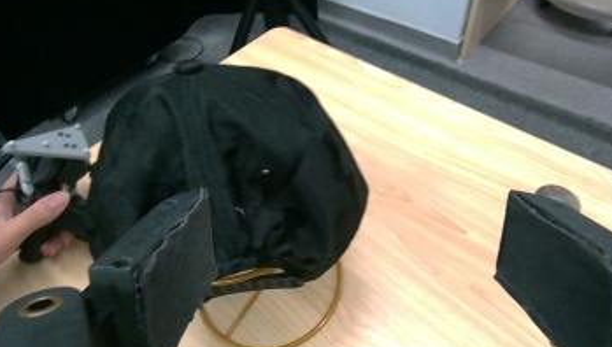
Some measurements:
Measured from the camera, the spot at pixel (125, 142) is 22 cm away.
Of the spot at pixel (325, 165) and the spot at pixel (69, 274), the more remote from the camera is the spot at pixel (69, 274).
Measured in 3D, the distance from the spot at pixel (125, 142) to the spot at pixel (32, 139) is 24 cm.
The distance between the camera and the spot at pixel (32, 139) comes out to 38 cm.
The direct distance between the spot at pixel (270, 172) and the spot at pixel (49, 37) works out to 148 cm.
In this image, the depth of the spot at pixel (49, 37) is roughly 134 cm.
